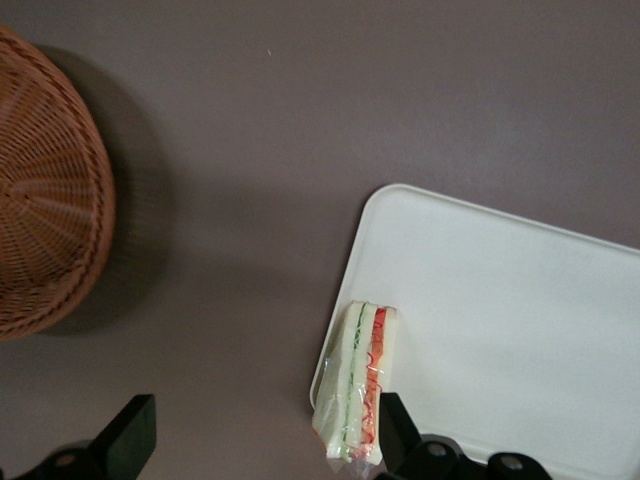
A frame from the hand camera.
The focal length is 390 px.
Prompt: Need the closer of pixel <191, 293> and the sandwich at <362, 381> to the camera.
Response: the sandwich at <362, 381>

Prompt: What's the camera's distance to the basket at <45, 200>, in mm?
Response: 385 millimetres

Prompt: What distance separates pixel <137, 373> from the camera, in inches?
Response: 17.0 inches

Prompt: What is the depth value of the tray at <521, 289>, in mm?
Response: 388 millimetres

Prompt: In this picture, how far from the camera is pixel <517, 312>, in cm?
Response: 39.2 centimetres

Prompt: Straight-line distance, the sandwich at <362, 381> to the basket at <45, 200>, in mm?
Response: 356 millimetres

